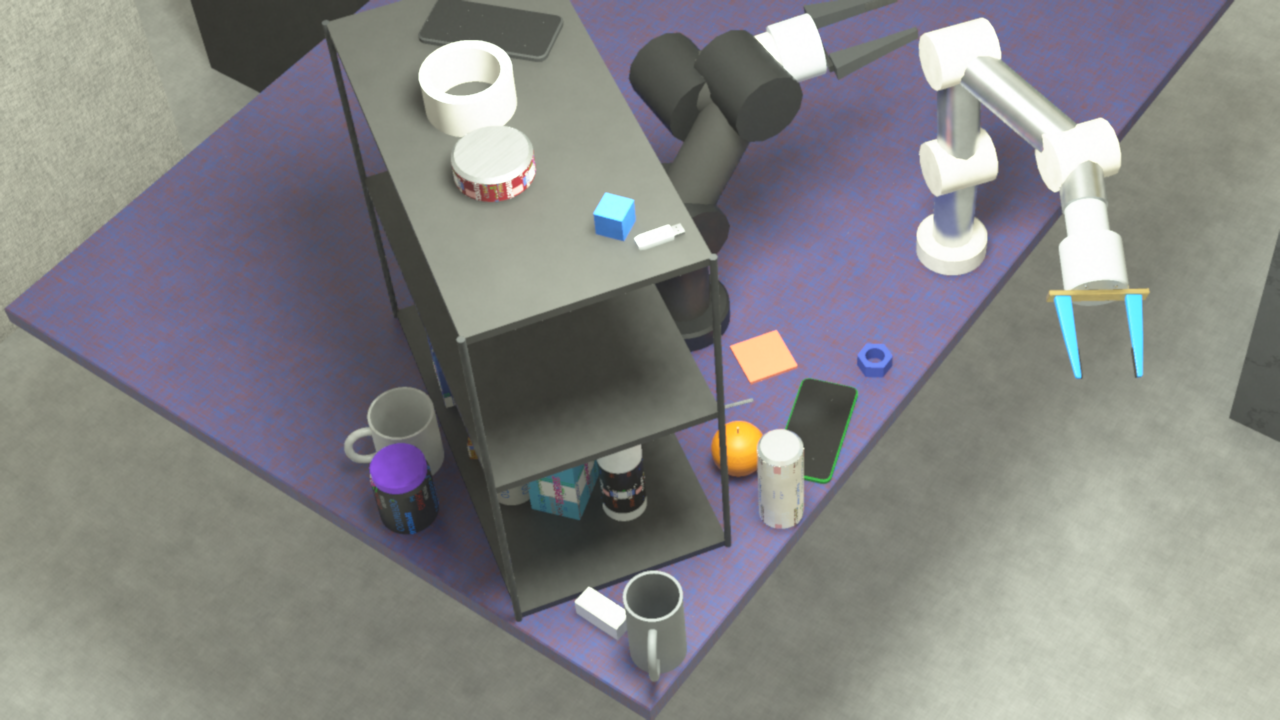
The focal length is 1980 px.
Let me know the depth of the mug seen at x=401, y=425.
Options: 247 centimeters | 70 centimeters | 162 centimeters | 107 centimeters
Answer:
247 centimeters
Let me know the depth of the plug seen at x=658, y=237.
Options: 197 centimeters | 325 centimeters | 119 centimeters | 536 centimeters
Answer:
197 centimeters
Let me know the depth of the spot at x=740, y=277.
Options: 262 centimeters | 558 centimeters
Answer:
262 centimeters
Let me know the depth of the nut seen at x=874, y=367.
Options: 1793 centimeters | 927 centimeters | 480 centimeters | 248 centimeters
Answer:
248 centimeters
